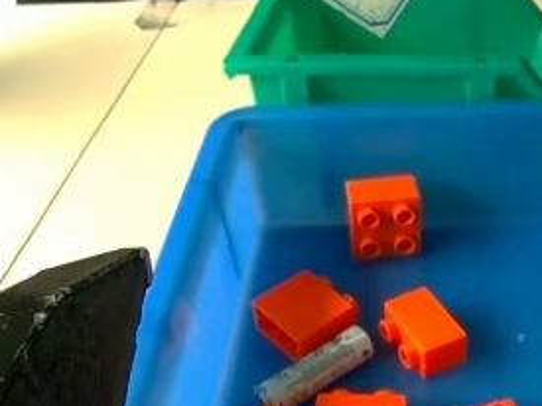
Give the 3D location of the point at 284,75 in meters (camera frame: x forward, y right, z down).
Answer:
(0.344, 0.007, -0.056)

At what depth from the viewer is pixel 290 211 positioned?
1.150 ft

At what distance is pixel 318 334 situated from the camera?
0.279 m

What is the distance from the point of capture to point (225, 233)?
0.302 m

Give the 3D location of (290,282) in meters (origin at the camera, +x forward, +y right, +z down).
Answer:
(0.301, 0.008, 0.031)

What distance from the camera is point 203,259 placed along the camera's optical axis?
0.273 meters

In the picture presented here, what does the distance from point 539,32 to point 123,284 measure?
385 mm

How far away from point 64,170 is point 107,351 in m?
0.364

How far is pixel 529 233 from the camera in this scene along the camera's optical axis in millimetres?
332

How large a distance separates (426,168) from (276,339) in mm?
104

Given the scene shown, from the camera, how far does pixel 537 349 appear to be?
0.907 ft

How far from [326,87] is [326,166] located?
3.6 cm

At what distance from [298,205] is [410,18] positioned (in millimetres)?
147

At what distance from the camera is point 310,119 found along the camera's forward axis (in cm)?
33.2

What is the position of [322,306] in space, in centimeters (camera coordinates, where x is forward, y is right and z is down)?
(28.7, 1.9, 3.8)

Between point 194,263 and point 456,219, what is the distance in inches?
5.35

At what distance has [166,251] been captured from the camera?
0.259m

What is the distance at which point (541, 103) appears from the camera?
32.2cm
